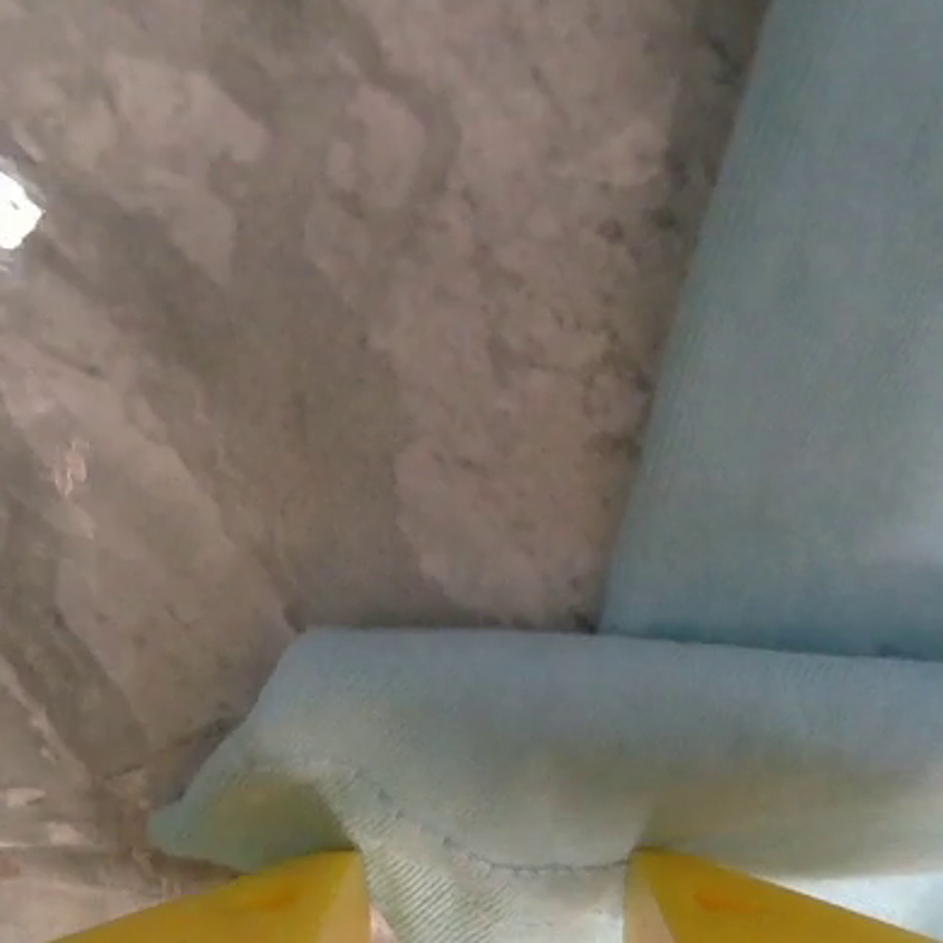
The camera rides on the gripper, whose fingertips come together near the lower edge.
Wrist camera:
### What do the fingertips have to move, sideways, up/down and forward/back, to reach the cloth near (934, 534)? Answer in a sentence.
I can touch the cloth with my fingertips by moving 3.5 centimeters to the right, 4.0 centimeters up and 0.0 centimeters forward.

